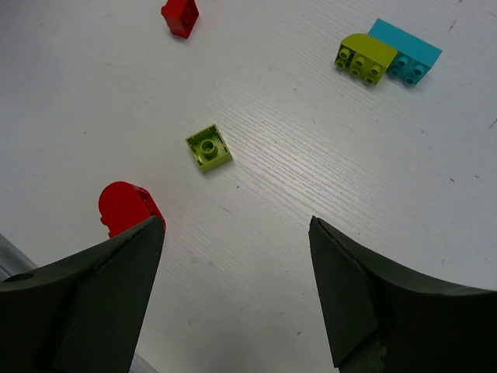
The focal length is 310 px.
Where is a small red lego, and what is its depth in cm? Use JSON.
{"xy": [180, 13], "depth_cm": 29.4}
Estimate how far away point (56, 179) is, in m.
0.313
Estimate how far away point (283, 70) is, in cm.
30.6
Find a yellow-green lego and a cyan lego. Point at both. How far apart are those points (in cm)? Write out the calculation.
Yellow-green lego: pixel (366, 56), depth ≈ 26.9 cm
Cyan lego: pixel (416, 57), depth ≈ 26.4 cm
Difference across the image ≈ 4.2 cm
Depth difference = 26.9 - 26.4 = 0.5 cm
Total distance = √(difference across the image² + depth difference²) = √(4.2² + 0.5²) = 4.2 cm
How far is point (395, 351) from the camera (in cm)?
6.7
